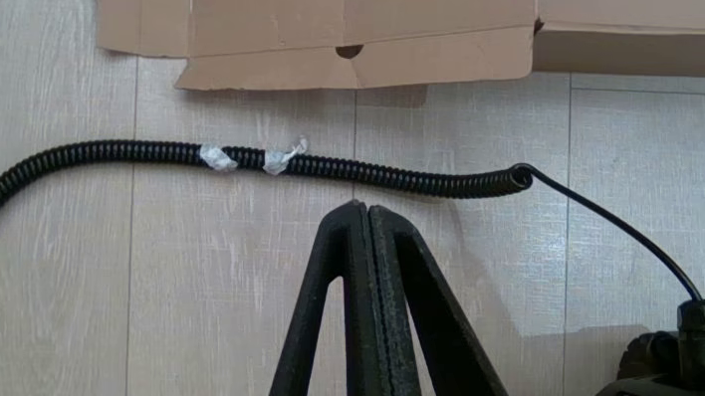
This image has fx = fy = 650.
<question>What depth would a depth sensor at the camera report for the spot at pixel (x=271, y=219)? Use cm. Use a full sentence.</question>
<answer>From the lens, the spot at pixel (x=271, y=219) is about 60.9cm away.</answer>
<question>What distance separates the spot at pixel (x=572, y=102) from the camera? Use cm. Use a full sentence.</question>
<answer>Measured from the camera, the spot at pixel (x=572, y=102) is 64.4cm away.</answer>
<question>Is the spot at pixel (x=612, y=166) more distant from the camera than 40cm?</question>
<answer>yes</answer>
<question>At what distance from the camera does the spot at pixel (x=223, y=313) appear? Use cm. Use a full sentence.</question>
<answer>In this image, the depth of the spot at pixel (x=223, y=313) is roughly 59.7cm.</answer>
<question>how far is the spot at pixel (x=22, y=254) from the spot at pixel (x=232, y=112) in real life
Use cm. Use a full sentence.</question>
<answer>As the crow flies, the spot at pixel (x=232, y=112) to the spot at pixel (x=22, y=254) is 23.8cm.</answer>
